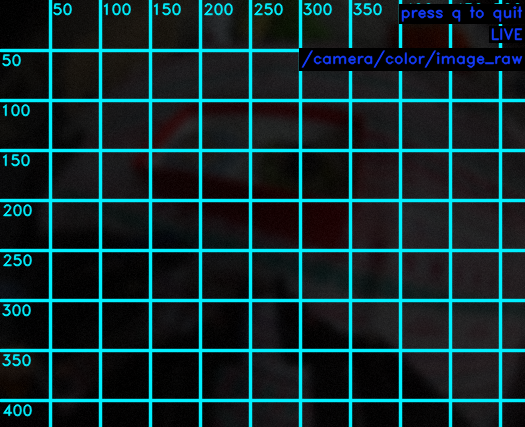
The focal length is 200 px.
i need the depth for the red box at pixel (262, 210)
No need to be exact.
Around 12 cm
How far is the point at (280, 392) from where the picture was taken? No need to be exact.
Around 10 cm
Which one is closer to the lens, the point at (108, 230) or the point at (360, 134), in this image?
The point at (360, 134)
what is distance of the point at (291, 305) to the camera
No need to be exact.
Around 9 cm
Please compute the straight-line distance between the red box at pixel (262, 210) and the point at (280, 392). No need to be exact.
Around 12 cm
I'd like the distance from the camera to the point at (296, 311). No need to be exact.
Around 9 cm
